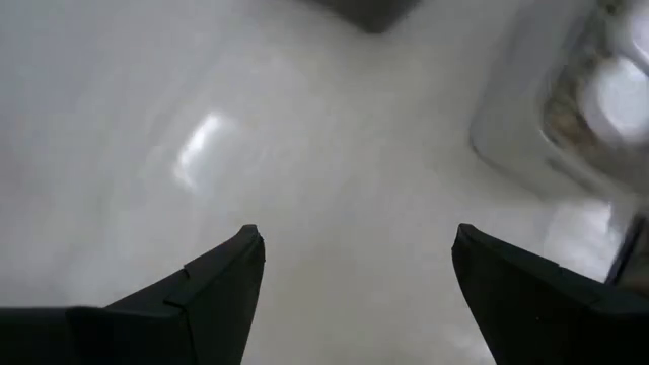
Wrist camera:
**Question:** Is point (51, 250) nearer than 470 millimetres to the camera or not? (yes/no)
**Answer:** yes

**Question:** In this picture, how far from the camera is point (530, 46)?
**Answer:** 279 millimetres

**Question:** Tell me the distance between the camera and point (295, 55).
**Answer:** 273 millimetres

**Question:** What depth would a depth sensor at the camera report for point (171, 221)?
**Answer:** 247 millimetres

**Question:** Need the camera-distance difference: point (488, 172) minus point (312, 317).
**Answer:** 41 millimetres

